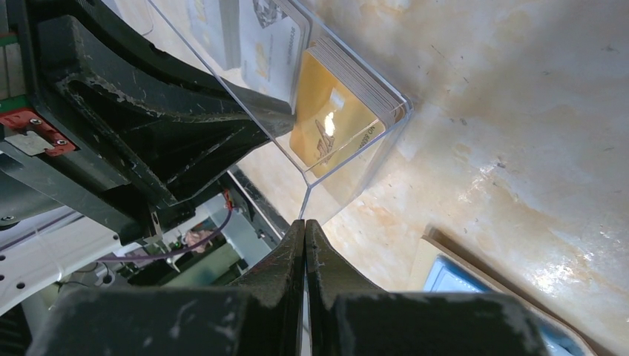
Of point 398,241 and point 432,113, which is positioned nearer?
point 432,113

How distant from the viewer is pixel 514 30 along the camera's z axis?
0.09 m

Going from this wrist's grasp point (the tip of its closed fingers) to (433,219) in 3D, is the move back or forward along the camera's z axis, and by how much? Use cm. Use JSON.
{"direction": "forward", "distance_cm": 2.4}

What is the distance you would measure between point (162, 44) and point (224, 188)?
0.778 ft

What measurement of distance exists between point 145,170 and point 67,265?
333 millimetres

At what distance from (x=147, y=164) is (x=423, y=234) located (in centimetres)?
15.1

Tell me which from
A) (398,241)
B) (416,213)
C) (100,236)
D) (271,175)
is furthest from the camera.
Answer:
(100,236)

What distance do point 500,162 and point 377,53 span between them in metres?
0.07

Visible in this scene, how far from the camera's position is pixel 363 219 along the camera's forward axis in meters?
0.24

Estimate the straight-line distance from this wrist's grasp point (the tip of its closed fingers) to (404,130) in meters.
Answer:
0.07

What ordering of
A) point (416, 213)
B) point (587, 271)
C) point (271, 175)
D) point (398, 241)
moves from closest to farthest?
1. point (587, 271)
2. point (416, 213)
3. point (398, 241)
4. point (271, 175)

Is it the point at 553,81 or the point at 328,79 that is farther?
the point at 328,79

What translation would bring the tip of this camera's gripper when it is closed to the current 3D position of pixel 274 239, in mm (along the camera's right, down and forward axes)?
(-57, 69, 338)

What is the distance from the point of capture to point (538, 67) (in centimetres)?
9.5

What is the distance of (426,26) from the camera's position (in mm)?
116

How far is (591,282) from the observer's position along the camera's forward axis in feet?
0.39

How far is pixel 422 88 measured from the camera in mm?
132

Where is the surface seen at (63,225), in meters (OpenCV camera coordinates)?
(-0.302, 0.054, 0.381)

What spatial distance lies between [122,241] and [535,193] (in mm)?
175

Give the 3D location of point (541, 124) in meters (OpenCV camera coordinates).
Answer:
(0.073, -0.018, 0.103)

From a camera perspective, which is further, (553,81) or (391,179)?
(391,179)

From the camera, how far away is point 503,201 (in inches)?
5.15

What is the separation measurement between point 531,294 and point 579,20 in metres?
0.12

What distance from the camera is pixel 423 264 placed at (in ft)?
0.64

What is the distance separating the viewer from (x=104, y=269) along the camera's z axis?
0.90 meters

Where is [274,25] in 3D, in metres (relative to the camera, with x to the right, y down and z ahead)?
(-0.022, -0.083, 0.172)

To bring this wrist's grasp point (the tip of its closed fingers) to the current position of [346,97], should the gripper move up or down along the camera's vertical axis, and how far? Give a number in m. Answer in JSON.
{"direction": "up", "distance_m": 0.058}
